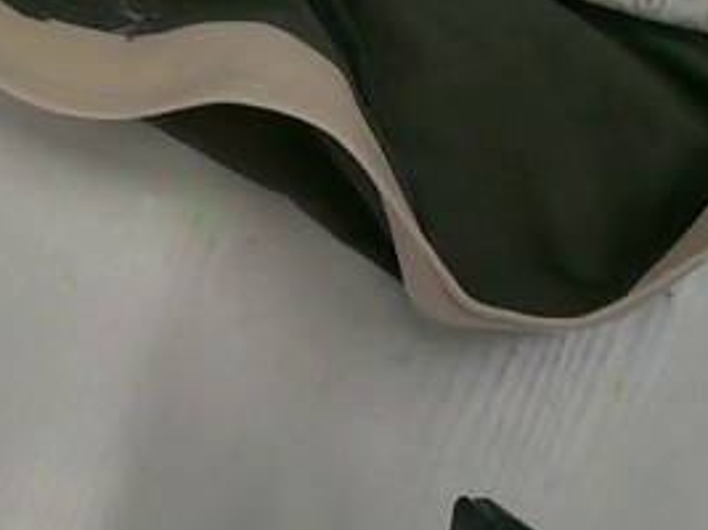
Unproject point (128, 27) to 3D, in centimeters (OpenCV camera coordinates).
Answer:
(-5.0, -5.2, 23.0)

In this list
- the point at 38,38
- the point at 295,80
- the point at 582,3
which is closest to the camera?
the point at 295,80

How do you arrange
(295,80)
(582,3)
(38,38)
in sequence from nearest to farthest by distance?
(295,80)
(38,38)
(582,3)

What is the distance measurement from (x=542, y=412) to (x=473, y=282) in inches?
1.35

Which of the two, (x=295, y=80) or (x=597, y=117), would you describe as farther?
(x=597, y=117)

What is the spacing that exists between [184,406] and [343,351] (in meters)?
0.039

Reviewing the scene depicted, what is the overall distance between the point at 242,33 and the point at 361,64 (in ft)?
0.120

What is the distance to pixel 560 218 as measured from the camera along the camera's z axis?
0.245 m

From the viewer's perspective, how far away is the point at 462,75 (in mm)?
242

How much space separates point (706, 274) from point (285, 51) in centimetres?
11.4

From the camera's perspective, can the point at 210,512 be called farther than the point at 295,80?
Yes

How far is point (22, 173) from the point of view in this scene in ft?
0.780

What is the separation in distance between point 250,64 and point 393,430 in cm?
9.0

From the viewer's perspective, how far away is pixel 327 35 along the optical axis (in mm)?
221

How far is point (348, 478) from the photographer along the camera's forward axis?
237 millimetres

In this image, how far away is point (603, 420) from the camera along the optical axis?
24.4 centimetres

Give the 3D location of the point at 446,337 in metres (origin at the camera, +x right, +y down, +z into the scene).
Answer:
(0.021, 0.017, 0.243)

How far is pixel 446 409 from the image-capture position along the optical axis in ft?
0.791

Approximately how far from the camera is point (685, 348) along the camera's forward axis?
9.78 inches

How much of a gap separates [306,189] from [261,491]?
7.0 cm

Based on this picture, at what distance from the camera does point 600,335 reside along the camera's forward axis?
0.247 m

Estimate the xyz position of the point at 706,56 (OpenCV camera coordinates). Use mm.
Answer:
(82, -48, 254)
